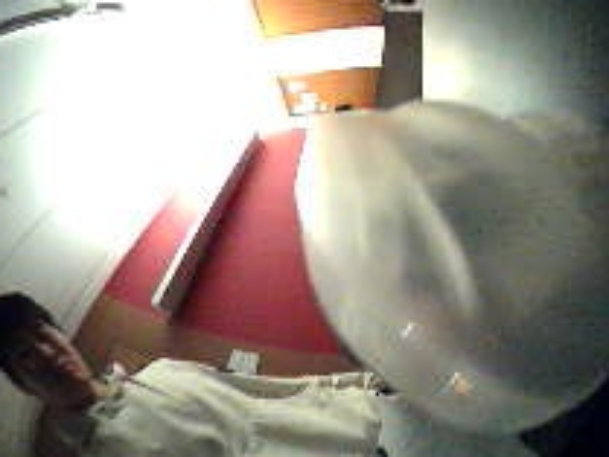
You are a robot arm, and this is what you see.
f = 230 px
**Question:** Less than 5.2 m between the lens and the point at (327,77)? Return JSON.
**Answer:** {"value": true}

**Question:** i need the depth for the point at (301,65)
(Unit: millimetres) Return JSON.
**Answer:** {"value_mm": 2833}

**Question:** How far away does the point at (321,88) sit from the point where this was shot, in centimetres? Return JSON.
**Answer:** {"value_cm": 332.3}

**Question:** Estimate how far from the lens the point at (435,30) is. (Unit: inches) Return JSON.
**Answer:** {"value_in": 10.7}

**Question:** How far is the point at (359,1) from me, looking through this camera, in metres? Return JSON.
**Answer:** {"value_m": 1.847}

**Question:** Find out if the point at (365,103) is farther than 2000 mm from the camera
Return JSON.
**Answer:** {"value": true}

